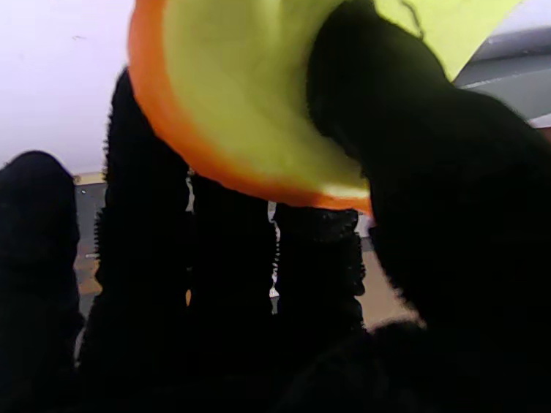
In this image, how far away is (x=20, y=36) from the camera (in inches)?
5.44

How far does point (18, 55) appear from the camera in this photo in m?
0.150

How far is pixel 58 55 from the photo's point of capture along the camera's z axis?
0.512 ft

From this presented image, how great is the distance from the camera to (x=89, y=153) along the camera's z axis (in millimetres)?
295

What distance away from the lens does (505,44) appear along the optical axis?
0.766 feet

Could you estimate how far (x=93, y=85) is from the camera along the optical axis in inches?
7.42

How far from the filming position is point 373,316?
51.2 centimetres

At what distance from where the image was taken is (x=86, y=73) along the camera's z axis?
0.176 m

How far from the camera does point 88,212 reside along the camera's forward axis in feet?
1.347
